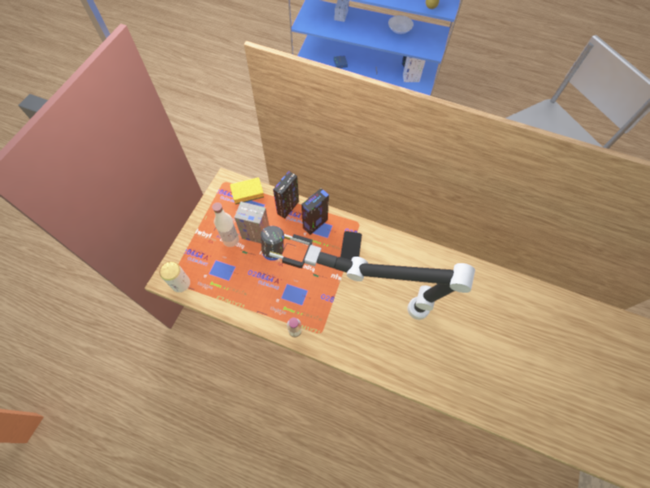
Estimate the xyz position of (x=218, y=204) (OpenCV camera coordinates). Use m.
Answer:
(-0.336, -0.124, 1.292)

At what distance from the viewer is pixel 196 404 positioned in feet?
6.46

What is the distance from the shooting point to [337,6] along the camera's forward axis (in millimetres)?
2366

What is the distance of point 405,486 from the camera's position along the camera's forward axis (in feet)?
6.03

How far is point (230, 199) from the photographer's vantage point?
157.1 cm

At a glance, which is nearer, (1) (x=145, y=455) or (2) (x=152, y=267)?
(2) (x=152, y=267)

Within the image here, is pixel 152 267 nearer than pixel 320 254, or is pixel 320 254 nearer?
pixel 320 254

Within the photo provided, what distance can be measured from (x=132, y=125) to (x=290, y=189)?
54.6cm

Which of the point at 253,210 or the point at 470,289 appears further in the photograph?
the point at 253,210

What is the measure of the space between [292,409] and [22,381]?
1324 millimetres

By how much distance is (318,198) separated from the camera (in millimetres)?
1377

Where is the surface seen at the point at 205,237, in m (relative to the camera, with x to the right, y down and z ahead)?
(-0.434, -0.025, 1.499)

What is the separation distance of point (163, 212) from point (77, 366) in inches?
39.17

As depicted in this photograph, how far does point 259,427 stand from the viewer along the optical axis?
6.338 feet

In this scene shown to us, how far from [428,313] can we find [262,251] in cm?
58.0

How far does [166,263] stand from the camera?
1.32 m

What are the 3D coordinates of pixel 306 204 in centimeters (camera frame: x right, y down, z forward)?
(-6.1, -13.1, 136.5)

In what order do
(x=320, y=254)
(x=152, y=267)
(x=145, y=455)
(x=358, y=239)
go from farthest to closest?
(x=145, y=455) → (x=152, y=267) → (x=358, y=239) → (x=320, y=254)

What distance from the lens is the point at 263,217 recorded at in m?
1.38

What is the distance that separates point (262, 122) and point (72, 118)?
2.847 ft

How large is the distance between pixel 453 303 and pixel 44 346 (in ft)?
6.57

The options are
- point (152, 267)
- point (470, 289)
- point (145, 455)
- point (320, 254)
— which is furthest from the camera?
point (145, 455)

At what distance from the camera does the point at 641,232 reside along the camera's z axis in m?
1.53
